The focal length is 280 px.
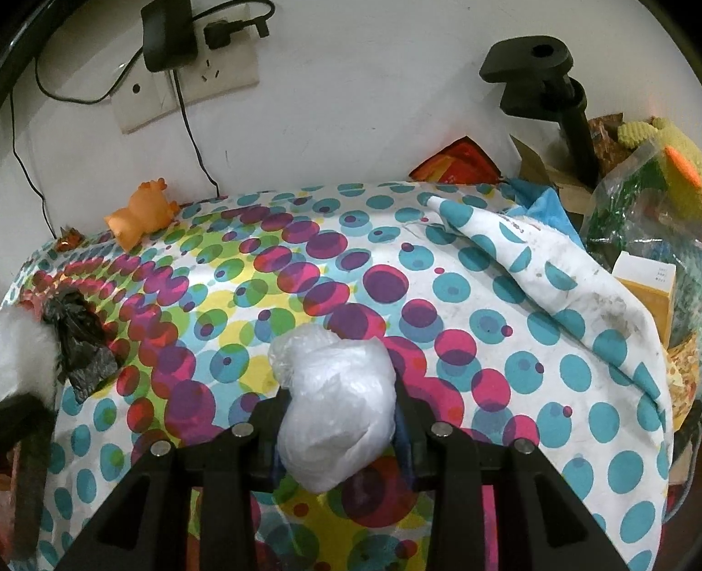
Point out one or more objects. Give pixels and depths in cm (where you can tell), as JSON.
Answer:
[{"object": "black clamp stand", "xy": [542, 78]}, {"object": "yellow plush toy", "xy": [678, 164]}, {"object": "wall socket", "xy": [195, 73]}, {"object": "yellow box", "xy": [651, 288]}, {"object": "orange toy", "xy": [138, 215], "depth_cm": 21.8}, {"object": "red packet", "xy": [455, 164], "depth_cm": 23.8}]

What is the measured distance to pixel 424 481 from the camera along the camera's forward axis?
61mm

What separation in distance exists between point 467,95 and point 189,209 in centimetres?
31.0

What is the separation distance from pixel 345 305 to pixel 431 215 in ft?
0.376

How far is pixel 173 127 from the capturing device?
212 mm

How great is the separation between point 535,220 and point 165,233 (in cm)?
33.8

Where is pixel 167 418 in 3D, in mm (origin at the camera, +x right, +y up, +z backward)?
(-99, -71, -116)

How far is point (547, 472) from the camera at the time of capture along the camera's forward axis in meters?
0.049

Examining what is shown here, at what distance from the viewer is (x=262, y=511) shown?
0.086 meters

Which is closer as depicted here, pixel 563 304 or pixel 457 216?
pixel 563 304

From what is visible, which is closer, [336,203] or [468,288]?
[468,288]

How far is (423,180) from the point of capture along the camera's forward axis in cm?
26.2

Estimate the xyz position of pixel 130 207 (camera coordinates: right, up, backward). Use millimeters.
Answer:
(-224, 84, -213)

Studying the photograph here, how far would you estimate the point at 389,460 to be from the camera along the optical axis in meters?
0.100

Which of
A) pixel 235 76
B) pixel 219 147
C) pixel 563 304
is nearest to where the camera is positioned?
pixel 563 304

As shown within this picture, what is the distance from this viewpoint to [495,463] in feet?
0.207

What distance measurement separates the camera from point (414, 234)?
0.203 metres

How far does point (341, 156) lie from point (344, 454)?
0.824 feet
